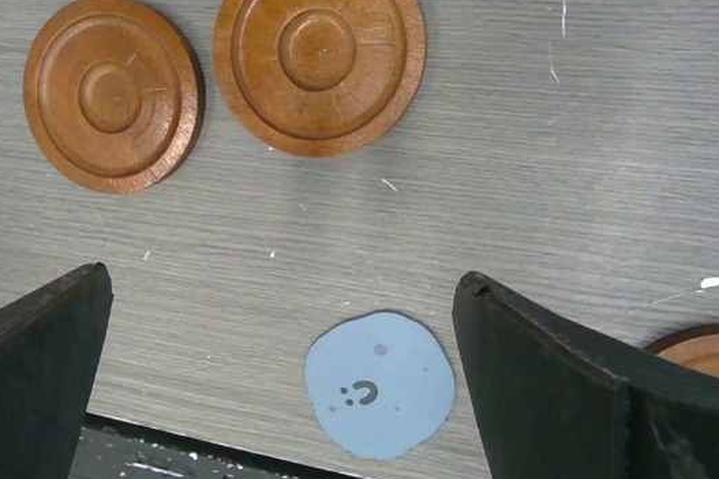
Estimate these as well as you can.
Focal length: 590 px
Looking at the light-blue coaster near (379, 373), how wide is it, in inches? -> Close to 3.3 inches.
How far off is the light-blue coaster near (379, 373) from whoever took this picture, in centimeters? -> Estimated at 33.1 centimeters.
